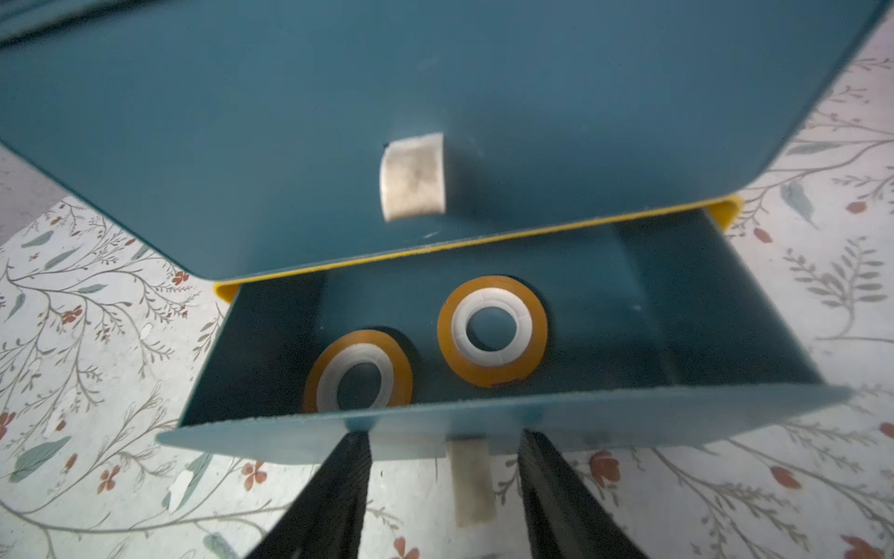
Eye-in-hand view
How wide does the hand have to open to take the yellow tape roll at pixel <482, 367>? 5.5 centimeters
Find the distance between the yellow tape roll at pixel <482, 367> and the camera. 15.3 centimeters
